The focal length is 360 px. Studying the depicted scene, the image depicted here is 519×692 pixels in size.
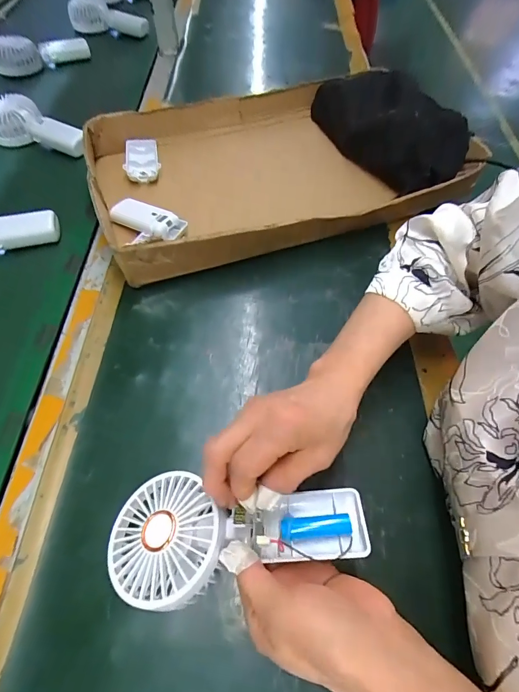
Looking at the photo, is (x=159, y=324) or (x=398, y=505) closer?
(x=398, y=505)

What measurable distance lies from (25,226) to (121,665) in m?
0.48

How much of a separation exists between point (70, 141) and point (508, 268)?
62.8cm

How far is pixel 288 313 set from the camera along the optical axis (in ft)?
1.35

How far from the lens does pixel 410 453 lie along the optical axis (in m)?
0.34

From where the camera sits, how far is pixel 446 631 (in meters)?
0.25

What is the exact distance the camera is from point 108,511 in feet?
1.00

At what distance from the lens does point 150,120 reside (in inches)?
21.97

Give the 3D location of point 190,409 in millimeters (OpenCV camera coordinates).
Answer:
(-67, 62, 347)

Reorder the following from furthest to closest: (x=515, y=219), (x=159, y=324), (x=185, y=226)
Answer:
(x=185, y=226) > (x=159, y=324) > (x=515, y=219)

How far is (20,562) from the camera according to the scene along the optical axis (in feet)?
0.91

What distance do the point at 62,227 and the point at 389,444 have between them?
1.636 ft

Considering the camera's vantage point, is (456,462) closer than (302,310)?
Yes

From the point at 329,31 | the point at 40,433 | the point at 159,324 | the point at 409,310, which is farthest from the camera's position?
the point at 329,31

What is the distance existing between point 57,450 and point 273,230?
0.32 metres

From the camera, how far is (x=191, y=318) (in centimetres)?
41.1

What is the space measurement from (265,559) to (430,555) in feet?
0.48

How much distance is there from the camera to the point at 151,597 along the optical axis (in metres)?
0.23

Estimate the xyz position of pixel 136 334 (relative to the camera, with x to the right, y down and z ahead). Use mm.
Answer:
(-136, -13, 393)

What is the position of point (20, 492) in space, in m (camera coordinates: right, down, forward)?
(-0.208, 0.127, 0.306)

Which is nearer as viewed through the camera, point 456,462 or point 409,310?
point 456,462

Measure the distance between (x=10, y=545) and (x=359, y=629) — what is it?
0.27 m

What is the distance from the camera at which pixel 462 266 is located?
0.31 meters
